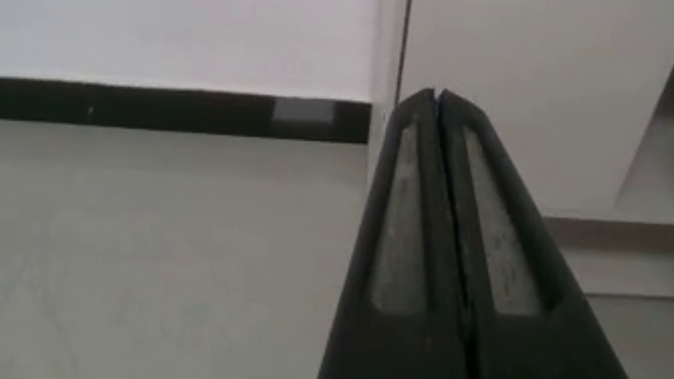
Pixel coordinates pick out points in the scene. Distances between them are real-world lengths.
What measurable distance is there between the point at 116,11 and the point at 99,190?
0.814 feet

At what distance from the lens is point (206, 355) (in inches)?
30.38

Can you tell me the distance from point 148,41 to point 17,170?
256 millimetres

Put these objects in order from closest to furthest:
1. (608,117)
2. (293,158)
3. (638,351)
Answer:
(608,117), (638,351), (293,158)

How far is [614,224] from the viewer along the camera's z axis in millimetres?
919

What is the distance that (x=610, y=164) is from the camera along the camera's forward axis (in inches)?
27.51

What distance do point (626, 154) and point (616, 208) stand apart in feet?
0.343

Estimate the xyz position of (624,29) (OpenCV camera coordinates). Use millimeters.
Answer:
(270, -151, 585)

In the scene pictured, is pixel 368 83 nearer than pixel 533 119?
No

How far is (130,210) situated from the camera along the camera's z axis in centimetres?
90.3

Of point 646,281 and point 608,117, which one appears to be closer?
point 608,117

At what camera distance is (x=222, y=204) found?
0.917m

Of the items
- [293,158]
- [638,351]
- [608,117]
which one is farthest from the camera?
[293,158]

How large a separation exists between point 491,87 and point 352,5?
0.326m

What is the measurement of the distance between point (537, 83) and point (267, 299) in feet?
1.379

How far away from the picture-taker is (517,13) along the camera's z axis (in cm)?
57.6

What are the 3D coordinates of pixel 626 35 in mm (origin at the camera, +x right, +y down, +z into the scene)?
(274, -146, 590)

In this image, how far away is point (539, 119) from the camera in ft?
2.156

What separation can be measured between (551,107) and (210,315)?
46.5 centimetres

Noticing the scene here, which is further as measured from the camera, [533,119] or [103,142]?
[103,142]

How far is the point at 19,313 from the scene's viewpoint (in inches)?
31.36

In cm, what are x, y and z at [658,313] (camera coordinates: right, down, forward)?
(43.1, 16.6, 85.5)

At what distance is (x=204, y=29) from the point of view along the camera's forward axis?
91.6 cm
